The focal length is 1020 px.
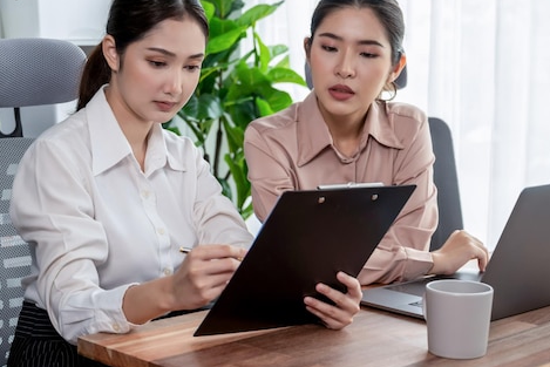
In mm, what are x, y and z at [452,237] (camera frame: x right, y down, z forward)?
(338, 103, 1944)

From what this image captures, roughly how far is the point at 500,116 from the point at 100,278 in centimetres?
183

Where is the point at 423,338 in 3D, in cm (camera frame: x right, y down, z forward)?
(22, 22, 148)

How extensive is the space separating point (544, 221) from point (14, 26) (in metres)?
2.57

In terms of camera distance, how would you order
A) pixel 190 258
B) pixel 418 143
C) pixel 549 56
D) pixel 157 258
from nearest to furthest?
pixel 190 258, pixel 157 258, pixel 418 143, pixel 549 56

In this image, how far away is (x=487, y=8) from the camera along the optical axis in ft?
10.8

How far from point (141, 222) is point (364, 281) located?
416 mm

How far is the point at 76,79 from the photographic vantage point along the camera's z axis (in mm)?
2249

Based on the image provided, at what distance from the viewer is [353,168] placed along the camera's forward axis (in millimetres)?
2146

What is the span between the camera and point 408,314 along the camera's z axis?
160cm

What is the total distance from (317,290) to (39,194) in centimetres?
52

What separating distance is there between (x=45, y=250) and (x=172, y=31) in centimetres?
47

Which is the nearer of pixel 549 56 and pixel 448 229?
pixel 448 229

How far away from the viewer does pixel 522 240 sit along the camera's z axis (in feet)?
4.96

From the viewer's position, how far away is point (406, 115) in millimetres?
2224

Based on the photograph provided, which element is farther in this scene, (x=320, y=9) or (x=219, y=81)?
(x=219, y=81)

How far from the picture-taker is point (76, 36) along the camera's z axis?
371cm

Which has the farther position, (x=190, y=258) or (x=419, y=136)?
(x=419, y=136)

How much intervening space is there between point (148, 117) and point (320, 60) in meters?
0.41

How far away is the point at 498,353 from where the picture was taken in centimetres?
141

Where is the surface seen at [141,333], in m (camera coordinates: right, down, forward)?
(-0.19, 0.22, 1.49)

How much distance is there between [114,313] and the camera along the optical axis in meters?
1.50

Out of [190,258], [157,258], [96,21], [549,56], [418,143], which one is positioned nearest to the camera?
[190,258]
